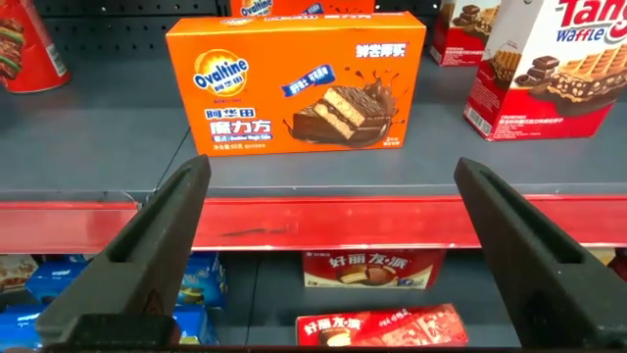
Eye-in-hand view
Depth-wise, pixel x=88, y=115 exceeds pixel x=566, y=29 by 123 millimetres.
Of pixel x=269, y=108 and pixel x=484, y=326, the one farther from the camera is pixel x=484, y=326.
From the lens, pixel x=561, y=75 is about 248 millimetres away.
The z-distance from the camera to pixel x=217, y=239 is 253 millimetres.
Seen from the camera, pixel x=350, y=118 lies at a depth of 259 millimetres.
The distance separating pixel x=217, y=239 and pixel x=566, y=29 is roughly 301 millimetres.
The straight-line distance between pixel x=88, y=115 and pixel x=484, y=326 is 692 millimetres.
